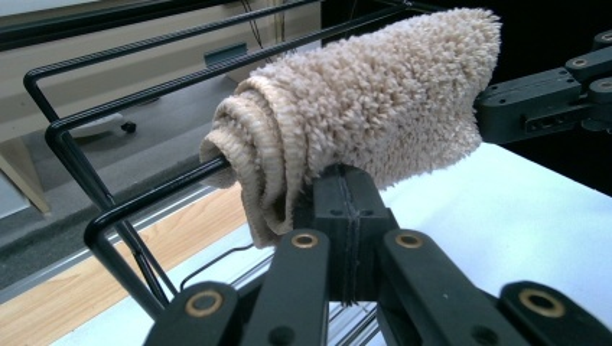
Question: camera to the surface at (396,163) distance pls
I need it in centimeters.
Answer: About 14.3 cm

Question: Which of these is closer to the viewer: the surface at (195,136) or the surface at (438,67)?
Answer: The surface at (438,67)

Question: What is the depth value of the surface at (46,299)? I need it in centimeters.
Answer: About 34.3 cm

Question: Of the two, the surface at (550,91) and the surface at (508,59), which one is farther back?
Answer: The surface at (508,59)

